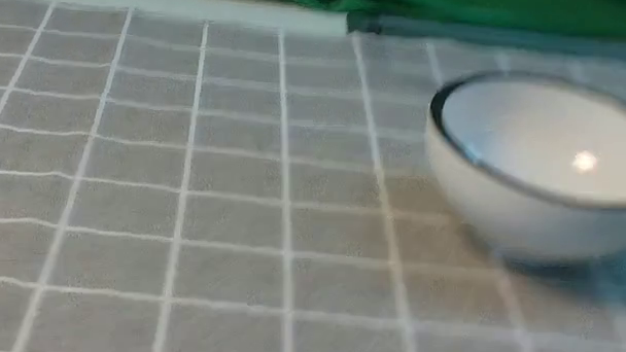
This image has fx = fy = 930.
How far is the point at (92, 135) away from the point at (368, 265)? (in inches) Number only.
5.9
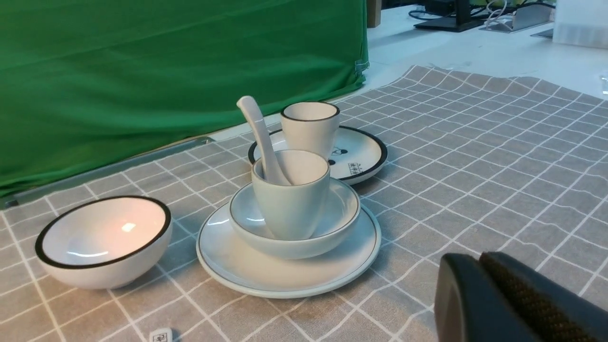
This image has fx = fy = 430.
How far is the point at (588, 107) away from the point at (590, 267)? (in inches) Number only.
19.1
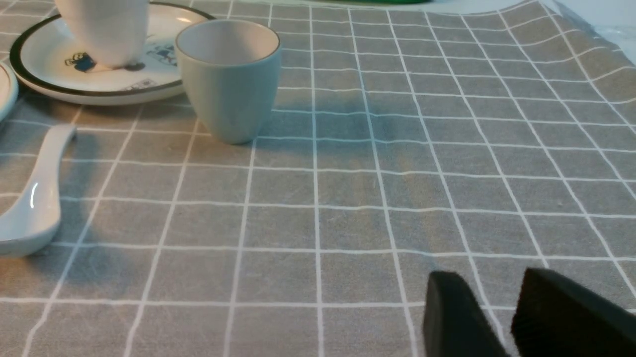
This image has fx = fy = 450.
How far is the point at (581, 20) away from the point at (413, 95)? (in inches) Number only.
11.2
